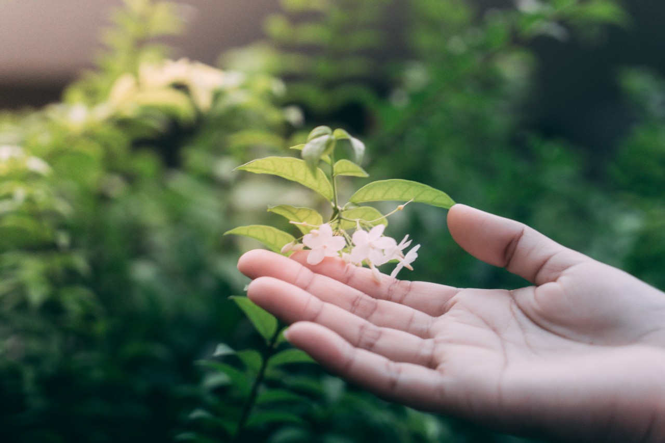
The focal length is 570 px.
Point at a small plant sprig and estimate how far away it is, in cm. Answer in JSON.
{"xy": [346, 218], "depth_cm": 20.0}
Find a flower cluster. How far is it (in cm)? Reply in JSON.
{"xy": [356, 248], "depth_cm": 19.9}
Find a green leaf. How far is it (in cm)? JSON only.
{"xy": [402, 193], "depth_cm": 19.4}
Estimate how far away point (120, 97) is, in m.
0.275
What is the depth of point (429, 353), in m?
0.196
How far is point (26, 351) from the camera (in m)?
0.263
